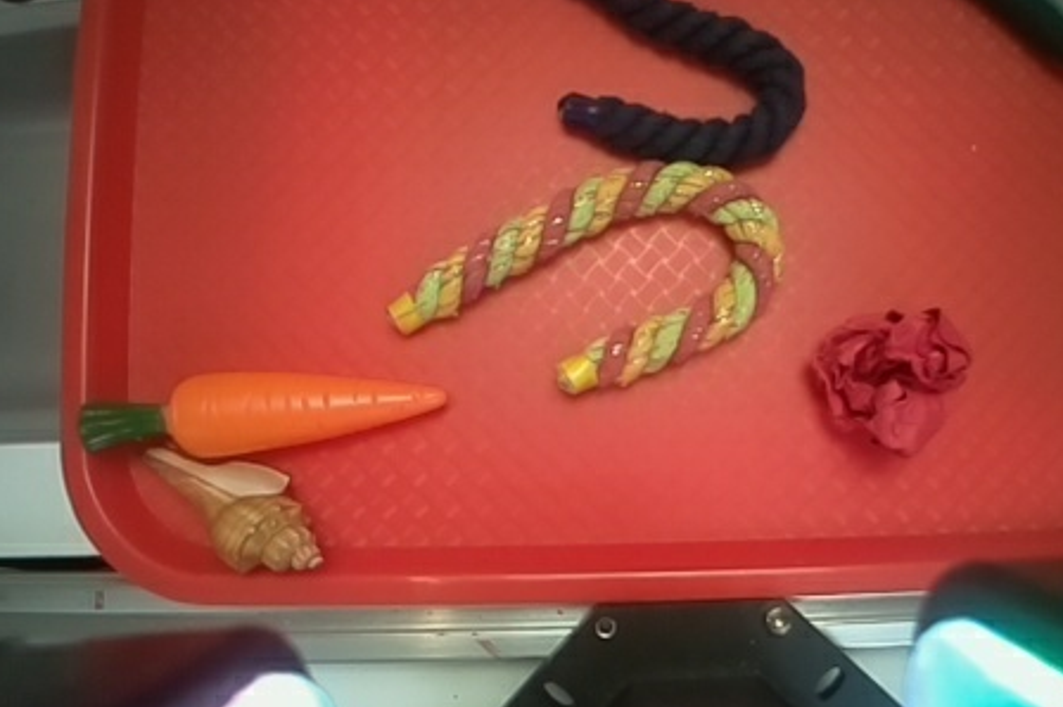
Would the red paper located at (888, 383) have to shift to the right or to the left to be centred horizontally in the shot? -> Left.
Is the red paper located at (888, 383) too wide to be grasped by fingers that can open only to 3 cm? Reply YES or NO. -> YES.
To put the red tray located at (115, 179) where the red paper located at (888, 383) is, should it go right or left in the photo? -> Right.
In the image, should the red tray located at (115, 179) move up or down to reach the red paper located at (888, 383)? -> Down.
